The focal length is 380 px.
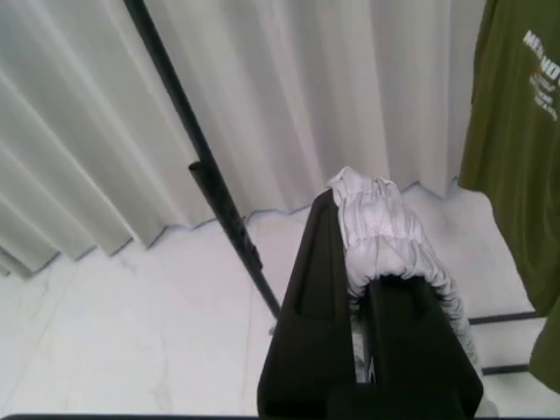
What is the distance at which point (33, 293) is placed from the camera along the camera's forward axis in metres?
1.566

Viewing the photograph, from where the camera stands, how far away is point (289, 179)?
139.4 centimetres

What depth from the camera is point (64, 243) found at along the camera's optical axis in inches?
62.73

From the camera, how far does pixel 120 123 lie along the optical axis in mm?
1239

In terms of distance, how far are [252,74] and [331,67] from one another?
234 millimetres

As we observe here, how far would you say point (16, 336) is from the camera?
1433 millimetres

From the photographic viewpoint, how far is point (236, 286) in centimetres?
132.8

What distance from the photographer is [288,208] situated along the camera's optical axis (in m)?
1.477

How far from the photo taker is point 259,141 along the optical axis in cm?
127.9

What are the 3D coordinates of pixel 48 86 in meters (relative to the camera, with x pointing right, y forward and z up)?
(-0.675, 1.162, 0.361)

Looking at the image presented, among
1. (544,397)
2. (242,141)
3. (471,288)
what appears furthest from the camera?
(242,141)

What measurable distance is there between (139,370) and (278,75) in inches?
39.33

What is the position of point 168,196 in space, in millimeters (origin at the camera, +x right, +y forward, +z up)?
(-413, 1459, 50)

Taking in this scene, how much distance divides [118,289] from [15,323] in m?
0.396

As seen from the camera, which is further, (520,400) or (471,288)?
(471,288)

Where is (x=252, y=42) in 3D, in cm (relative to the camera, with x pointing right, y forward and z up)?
(-7.4, 106.0, 46.6)

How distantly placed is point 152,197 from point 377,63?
95.2 centimetres

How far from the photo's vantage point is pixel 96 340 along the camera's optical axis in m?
1.326

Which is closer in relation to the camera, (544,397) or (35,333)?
(544,397)

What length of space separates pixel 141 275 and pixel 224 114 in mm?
701

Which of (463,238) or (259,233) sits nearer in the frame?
(463,238)

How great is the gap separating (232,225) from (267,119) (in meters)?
0.635

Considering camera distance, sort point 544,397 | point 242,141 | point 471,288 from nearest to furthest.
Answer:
point 544,397
point 471,288
point 242,141
